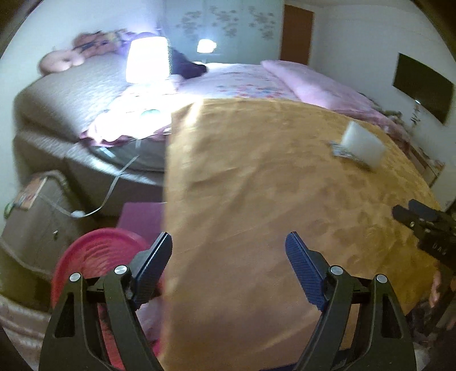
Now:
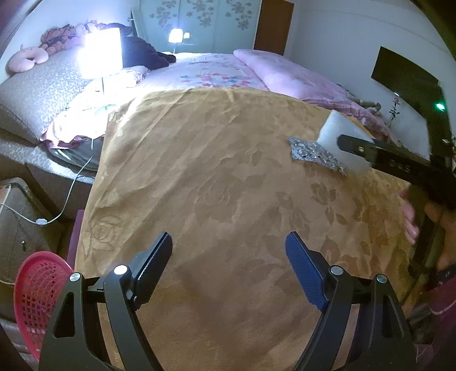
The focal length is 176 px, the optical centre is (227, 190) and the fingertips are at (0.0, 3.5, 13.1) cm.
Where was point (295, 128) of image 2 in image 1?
[331, 134]
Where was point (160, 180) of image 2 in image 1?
[244, 166]
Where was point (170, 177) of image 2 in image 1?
[251, 164]
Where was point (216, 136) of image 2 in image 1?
[276, 137]
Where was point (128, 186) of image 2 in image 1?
[217, 169]
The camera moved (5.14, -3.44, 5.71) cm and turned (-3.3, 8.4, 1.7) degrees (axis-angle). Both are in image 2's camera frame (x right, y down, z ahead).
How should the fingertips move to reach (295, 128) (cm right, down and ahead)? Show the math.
Same point in image 1: (331, 134)
Lens distortion: too large to triangulate
Estimated depth: about 26.6 cm
Right of the camera: about 11.3 cm
Down from the camera: about -10.2 cm
Offset = (right, down, depth) - fingertips = (11.3, -10.2, 26.6) - (0.0, 3.5, 13.1) = (11.3, -13.7, 13.5) cm
Is that point where the fingertips would close? no
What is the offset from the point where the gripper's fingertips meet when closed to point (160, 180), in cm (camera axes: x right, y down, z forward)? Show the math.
Same point in image 1: (244, 166)
Lens distortion: too large to triangulate
Estimated depth: about 15.9 cm
Right of the camera: about -6.4 cm
Down from the camera: about -0.9 cm
Offset = (right, down, depth) - fingertips = (-6.4, -0.9, 15.9) - (0.0, 3.5, 13.1) = (-6.4, -4.4, 2.8) cm
Is that point where the fingertips would close? no
